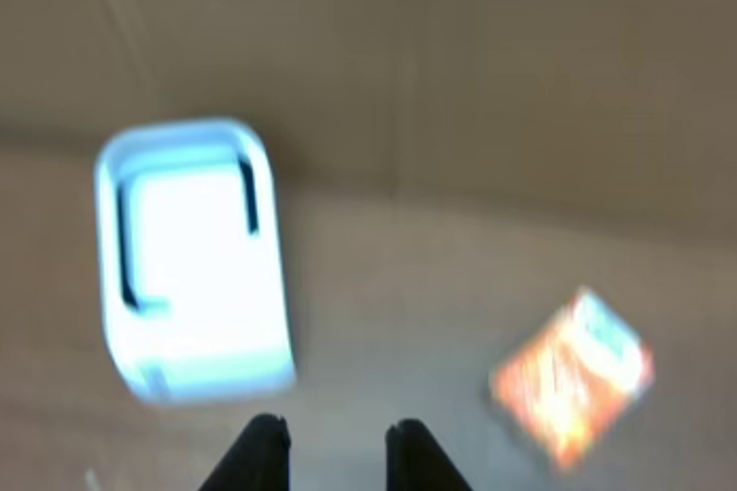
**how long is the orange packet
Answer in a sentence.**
From one end to the other, the orange packet is roughly 8 centimetres.

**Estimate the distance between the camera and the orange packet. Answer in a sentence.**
The orange packet lies at roughly 37 centimetres from the camera.

